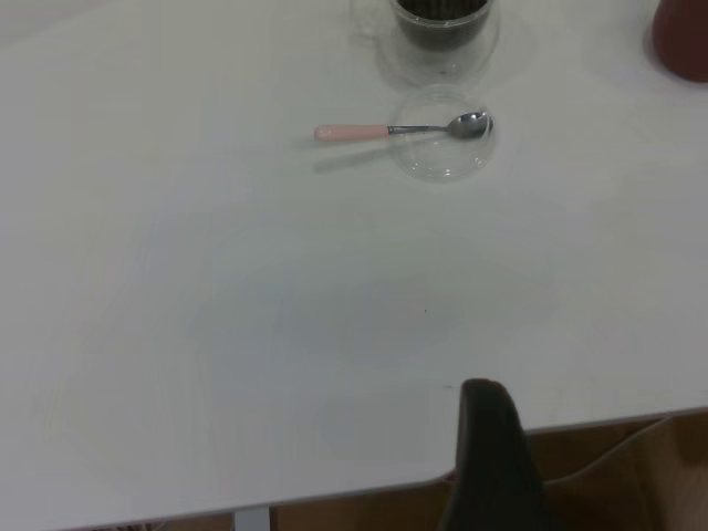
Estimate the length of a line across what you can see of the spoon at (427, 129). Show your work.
Real size ≈ 14.1 cm
Opposite edges: (319, 139), (492, 124)
Size in the image = √((492 - 319)² + (139 - 124)²) = 174 px
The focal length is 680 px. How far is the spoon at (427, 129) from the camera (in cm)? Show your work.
Depth = focal length × real size / size in the image = 680 × 14.1 / 174 = 55.1 cm
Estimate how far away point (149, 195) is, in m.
0.550
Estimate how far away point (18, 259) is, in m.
0.531
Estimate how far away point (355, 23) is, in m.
0.619
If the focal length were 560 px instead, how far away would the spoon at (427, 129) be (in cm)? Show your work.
Depth = focal length × real size / size in the image = 560 × 14.1 / 174 = 45.4 cm
